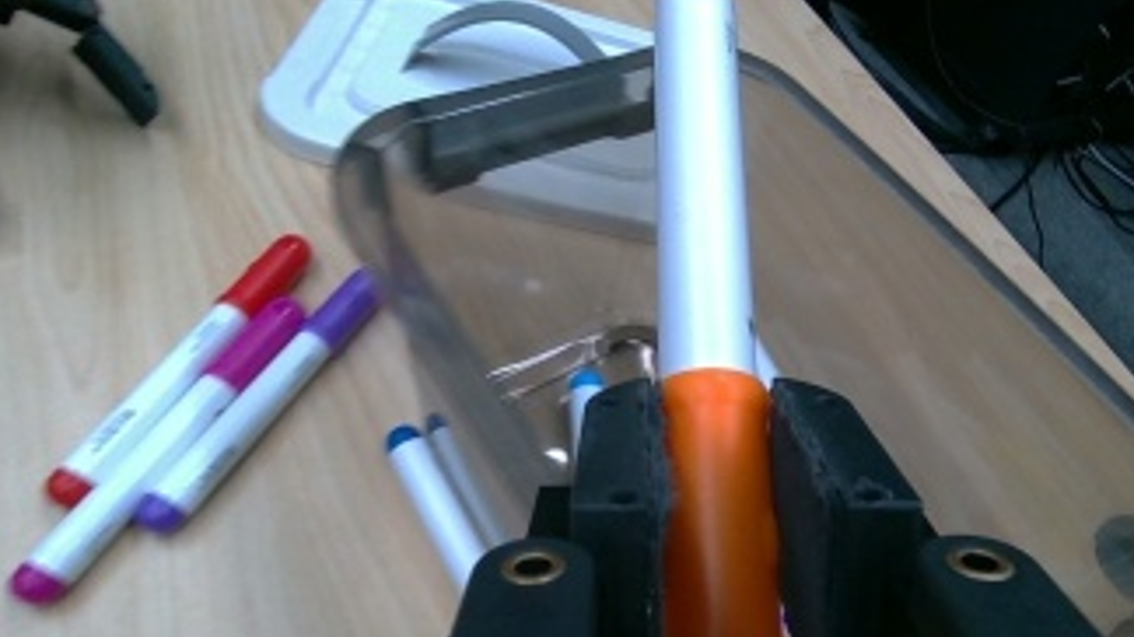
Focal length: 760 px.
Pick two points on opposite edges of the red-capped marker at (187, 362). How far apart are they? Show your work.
True size ≈ 13.1 cm
Edge pixels: (55, 499), (303, 242)
Size in pixels = √((303 - 55)² + (499 - 242)²) = 357 px
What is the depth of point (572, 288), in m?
0.332
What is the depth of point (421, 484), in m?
0.278
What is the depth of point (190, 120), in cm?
36.7
